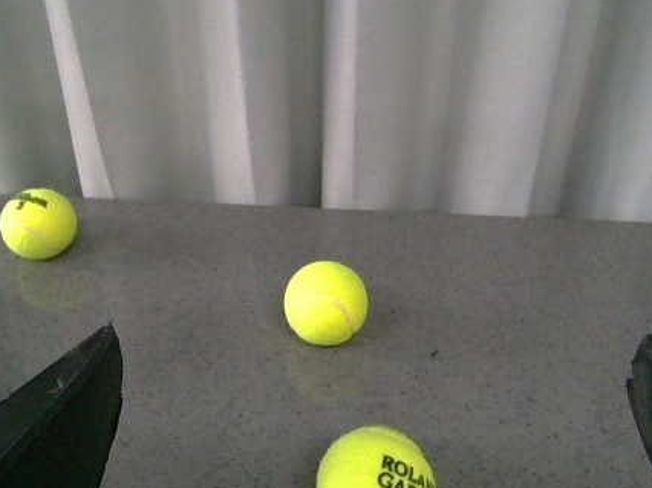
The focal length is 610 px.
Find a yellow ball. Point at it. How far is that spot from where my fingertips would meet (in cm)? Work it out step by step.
Where the fingertips would meet: pixel (364, 347), depth ≈ 10.0 cm
Yellow ball: pixel (37, 219), depth ≈ 56.4 cm
Forward = object depth − fingertip depth = 56.4 − 10.0 = 46.4 cm
Right of the fingertips ≈ -26.7 cm
Down from the fingertips ≈ -1.4 cm
Straight-line distance = √(forward² + right² + down²) = √(46.4² + (-26.7)² + (-1.4)²) = 53.6 cm
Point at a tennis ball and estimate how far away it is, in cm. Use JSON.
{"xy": [374, 482], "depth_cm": 32.3}
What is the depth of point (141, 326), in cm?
51.8
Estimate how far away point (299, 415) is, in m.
0.44
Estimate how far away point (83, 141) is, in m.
0.67
